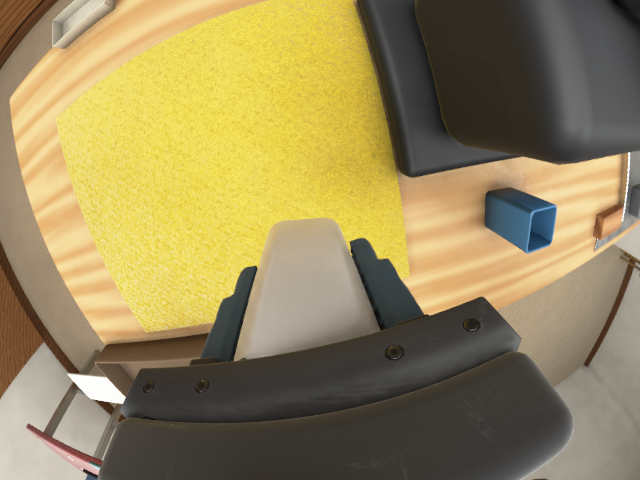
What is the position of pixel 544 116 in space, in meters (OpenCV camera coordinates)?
(0.136, -0.075, 0.103)

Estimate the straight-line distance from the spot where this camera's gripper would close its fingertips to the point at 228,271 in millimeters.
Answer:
226

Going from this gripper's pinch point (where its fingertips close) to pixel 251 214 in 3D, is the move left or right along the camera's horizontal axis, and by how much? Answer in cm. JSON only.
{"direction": "left", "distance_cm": 7.7}

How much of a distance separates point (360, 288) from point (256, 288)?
0.136 feet

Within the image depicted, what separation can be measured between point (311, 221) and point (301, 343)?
104mm

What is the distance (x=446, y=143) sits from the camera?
26.0 centimetres

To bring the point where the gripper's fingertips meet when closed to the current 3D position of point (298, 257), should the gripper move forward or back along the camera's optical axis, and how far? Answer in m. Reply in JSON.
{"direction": "back", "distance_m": 0.032}

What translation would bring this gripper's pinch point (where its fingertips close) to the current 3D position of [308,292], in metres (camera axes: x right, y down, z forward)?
(0.004, 0.003, -0.058)

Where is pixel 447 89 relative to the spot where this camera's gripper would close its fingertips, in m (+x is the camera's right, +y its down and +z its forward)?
(0.127, -0.157, 0.043)

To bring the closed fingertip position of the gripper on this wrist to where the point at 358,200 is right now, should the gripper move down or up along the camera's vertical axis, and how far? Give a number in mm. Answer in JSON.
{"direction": "up", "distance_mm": 65}

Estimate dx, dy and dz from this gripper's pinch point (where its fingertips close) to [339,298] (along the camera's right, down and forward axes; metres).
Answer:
(0.015, 0.004, -0.063)

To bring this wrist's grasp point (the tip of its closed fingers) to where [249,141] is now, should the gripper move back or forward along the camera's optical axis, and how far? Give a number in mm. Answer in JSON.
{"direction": "forward", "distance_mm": 127}

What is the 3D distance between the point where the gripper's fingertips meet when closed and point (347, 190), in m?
0.181

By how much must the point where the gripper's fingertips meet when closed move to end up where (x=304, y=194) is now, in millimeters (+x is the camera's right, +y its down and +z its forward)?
(-11, -71, 157)

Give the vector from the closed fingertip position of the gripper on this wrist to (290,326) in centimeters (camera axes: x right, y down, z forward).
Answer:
(-0.1, 1.0, -7.5)

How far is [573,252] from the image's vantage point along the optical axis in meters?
0.393

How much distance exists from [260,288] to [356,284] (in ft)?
0.124

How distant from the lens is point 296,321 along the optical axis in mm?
79

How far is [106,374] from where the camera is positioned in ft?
1.195

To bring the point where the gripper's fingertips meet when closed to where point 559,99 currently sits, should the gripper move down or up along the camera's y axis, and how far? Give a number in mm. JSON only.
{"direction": "up", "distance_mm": 99}
